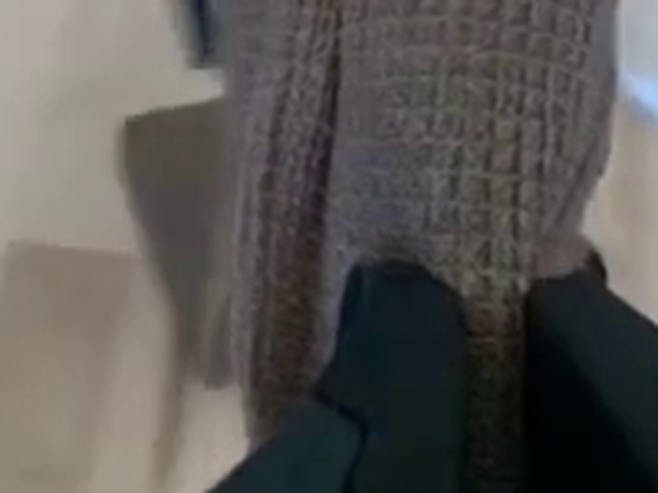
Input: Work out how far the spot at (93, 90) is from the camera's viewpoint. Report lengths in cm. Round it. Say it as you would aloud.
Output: Forty centimetres.
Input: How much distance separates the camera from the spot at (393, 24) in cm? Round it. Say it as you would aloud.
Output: Ten centimetres.
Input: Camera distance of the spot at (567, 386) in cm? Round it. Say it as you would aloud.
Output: Eight centimetres.
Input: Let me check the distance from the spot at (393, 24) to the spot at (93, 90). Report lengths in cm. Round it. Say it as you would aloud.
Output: Thirty-one centimetres.
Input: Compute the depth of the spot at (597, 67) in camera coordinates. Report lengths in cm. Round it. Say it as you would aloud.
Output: Ten centimetres.
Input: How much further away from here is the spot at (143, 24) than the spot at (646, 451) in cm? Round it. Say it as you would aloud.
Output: Thirty-four centimetres.
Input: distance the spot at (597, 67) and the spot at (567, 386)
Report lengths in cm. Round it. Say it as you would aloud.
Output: Three centimetres.
